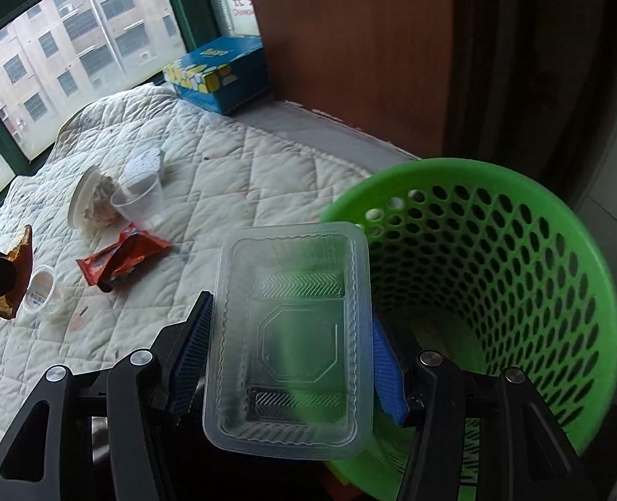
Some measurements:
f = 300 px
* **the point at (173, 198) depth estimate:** 35.4 centimetres
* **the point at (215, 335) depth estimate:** 10.7 centimetres
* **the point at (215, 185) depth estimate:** 35.3 centimetres
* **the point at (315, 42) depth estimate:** 31.1 centimetres
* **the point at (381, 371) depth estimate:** 9.1 centimetres
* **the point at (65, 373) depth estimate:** 6.0 centimetres
